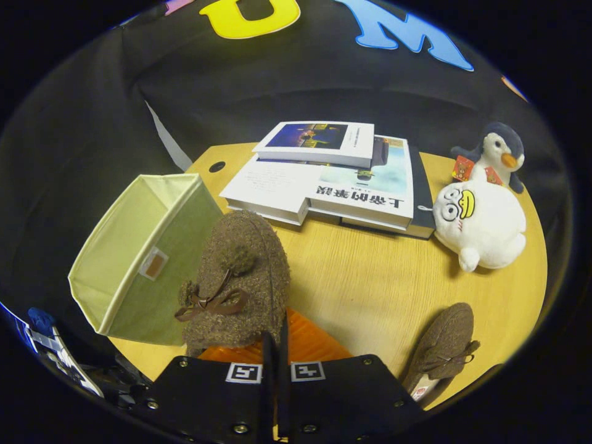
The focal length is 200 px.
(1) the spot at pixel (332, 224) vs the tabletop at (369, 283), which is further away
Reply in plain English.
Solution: The spot at pixel (332, 224) is more distant.
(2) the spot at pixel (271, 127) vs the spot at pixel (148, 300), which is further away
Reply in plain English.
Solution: The spot at pixel (271, 127) is more distant.
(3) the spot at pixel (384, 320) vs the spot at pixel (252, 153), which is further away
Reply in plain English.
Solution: The spot at pixel (252, 153) is more distant.
